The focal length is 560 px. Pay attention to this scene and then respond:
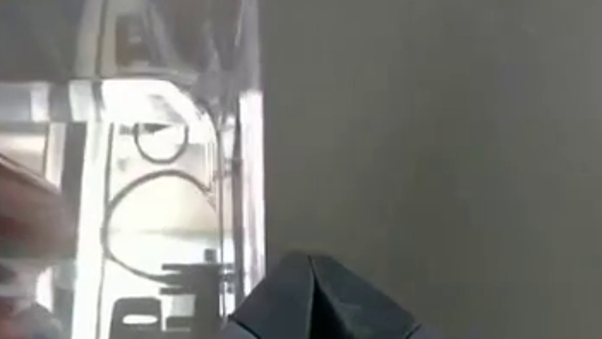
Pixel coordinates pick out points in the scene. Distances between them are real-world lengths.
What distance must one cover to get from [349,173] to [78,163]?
10.3 centimetres

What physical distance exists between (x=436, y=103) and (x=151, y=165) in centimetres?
11.3

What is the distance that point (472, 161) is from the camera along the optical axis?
0.727 ft

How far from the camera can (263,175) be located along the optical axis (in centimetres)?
21.1

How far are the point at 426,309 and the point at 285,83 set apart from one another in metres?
0.101

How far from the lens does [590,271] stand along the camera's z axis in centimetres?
21.8

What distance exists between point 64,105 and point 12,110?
20 millimetres

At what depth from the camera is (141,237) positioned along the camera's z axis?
0.660 feet

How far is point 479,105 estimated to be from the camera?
226 mm

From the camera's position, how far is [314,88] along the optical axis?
0.722 ft

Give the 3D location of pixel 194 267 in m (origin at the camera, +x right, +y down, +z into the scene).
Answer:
(-0.039, 0.036, 0.201)

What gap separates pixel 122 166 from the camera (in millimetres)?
205

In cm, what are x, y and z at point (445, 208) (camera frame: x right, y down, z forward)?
(5.4, 1.5, 21.7)

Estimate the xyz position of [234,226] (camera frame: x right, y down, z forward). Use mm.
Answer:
(-25, 21, 206)

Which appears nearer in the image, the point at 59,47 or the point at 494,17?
the point at 59,47

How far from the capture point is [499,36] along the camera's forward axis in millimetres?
233

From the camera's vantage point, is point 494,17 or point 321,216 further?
point 494,17

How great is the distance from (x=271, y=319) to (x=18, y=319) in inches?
6.05

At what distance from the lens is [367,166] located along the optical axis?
21.7 cm

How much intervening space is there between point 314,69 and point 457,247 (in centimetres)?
8.8

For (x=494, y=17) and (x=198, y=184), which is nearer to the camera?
(x=198, y=184)
